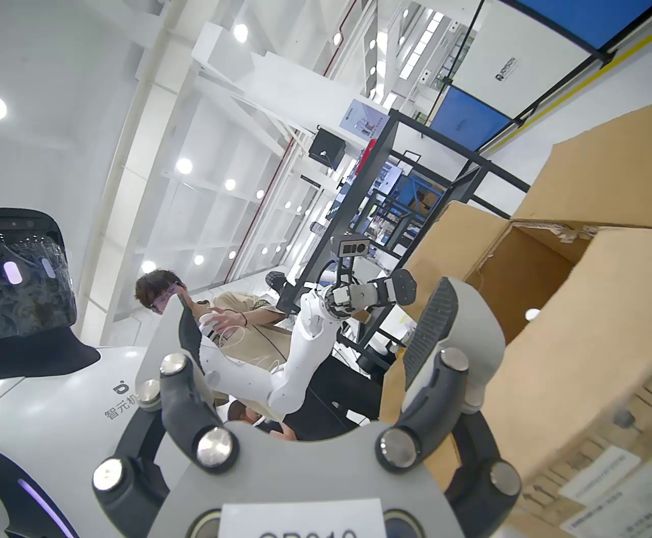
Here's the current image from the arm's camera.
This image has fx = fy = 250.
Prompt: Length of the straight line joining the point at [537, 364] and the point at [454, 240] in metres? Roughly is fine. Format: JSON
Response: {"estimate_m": 0.33}

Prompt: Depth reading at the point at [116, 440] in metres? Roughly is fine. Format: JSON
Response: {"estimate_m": 0.30}

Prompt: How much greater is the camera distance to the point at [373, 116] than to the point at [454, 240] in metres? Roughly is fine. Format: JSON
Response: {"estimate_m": 2.75}

